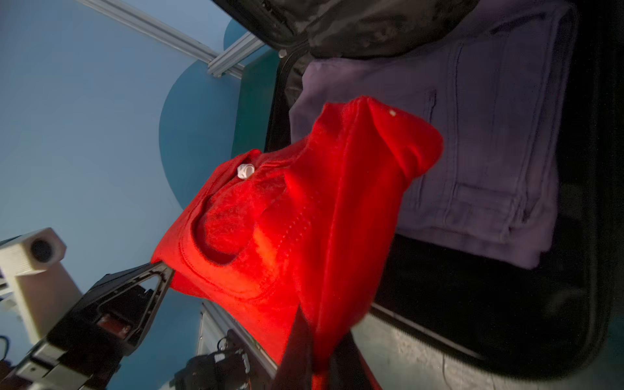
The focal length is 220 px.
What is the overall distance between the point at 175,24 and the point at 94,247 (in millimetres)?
600

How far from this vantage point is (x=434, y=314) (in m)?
0.198

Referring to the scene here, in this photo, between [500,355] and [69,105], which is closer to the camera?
[500,355]

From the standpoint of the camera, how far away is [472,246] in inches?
7.94

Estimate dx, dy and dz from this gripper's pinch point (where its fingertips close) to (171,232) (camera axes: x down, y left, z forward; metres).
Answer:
(-0.008, 0.132, 0.111)

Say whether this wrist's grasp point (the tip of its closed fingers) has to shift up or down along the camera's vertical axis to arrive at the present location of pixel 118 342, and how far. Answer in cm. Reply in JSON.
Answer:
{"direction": "down", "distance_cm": 8.2}

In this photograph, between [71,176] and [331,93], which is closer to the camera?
[331,93]

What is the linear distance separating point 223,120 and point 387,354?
2.441 ft

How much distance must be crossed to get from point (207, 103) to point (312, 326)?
786 millimetres

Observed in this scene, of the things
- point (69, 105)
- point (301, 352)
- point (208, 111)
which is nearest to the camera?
point (301, 352)

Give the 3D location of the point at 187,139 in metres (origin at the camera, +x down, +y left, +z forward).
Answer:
(-0.132, 0.394, 0.690)

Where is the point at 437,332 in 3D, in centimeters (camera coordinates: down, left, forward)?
(11.3, -10.2, 17.8)

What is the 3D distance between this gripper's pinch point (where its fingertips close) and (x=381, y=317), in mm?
149

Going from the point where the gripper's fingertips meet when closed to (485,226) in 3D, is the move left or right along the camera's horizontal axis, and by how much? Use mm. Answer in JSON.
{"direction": "right", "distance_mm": 147}

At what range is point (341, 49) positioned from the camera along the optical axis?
1.070 ft

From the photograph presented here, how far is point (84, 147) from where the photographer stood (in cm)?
54.5

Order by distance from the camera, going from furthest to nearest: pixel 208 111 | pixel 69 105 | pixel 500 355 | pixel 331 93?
pixel 208 111 → pixel 69 105 → pixel 331 93 → pixel 500 355

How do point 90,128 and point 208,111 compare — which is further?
point 208,111

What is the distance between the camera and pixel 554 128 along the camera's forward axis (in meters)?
0.152

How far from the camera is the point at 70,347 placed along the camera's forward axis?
180 millimetres

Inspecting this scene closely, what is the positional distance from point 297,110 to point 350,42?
119mm

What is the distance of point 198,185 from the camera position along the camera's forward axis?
72.2cm

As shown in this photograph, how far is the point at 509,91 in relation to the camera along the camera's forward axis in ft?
0.581

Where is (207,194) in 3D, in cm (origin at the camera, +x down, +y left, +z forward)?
(0.8, 9.7, 20.2)

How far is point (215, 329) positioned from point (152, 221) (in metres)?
0.357

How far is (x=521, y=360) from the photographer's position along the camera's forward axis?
0.144m

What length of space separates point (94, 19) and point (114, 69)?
105mm
